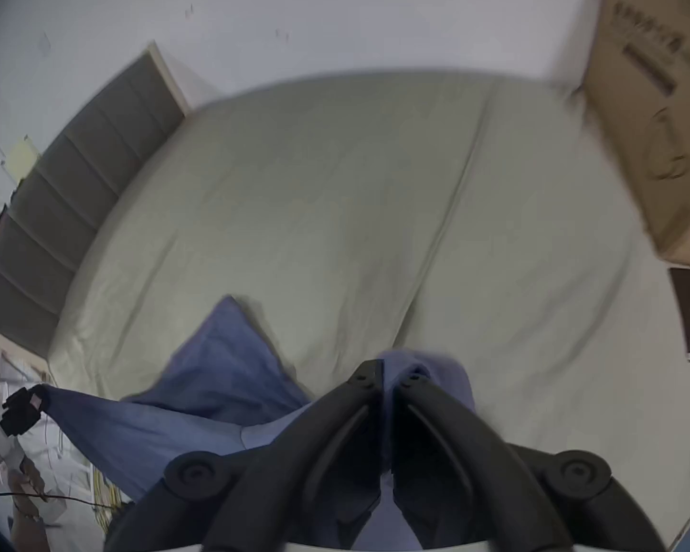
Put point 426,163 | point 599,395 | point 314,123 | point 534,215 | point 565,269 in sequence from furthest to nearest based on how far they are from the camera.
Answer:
1. point 314,123
2. point 426,163
3. point 534,215
4. point 565,269
5. point 599,395

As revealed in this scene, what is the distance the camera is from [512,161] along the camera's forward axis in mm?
381

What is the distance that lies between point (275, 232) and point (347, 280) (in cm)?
15.6

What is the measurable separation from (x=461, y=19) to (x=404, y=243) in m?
0.659

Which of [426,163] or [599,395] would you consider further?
[426,163]

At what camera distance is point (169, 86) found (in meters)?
0.821

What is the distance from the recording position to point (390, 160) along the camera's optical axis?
44.3cm

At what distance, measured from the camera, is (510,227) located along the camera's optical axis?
33.0cm

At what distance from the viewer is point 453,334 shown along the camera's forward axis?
29.3cm

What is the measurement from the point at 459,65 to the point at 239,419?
94.2cm

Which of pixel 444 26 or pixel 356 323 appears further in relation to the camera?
pixel 444 26

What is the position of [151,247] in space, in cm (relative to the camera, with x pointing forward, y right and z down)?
(51.7, -43.9, -5.3)

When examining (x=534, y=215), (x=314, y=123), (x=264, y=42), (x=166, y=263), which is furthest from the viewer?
(x=264, y=42)

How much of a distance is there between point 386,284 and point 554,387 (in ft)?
0.803

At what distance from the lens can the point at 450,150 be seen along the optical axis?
0.423 meters

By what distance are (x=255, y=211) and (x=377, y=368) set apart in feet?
1.406

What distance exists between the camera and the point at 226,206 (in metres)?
0.497

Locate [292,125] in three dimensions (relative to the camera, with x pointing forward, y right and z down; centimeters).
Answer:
(58.1, -13.5, -35.5)

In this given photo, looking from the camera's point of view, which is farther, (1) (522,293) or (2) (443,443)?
(1) (522,293)

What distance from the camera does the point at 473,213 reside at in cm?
35.5

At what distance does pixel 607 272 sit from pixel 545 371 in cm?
18.1

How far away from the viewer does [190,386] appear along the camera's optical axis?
34.5cm

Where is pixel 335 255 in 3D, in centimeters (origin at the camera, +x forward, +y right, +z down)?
(38.1, -1.3, -2.8)
